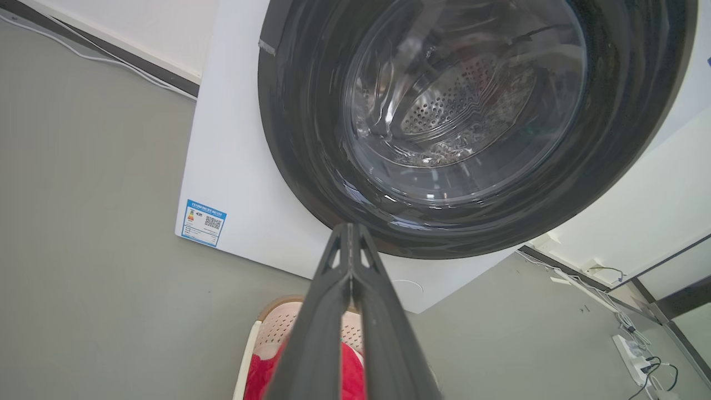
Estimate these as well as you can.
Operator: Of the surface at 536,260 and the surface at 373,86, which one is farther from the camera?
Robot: The surface at 536,260 is the farther one.
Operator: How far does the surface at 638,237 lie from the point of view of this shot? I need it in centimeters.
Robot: Close to 105.6 centimetres.
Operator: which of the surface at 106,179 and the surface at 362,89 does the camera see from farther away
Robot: It's the surface at 106,179.
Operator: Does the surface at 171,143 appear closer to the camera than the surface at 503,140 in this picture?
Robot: no
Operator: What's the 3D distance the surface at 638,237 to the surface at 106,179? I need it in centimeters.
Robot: 177.5 centimetres
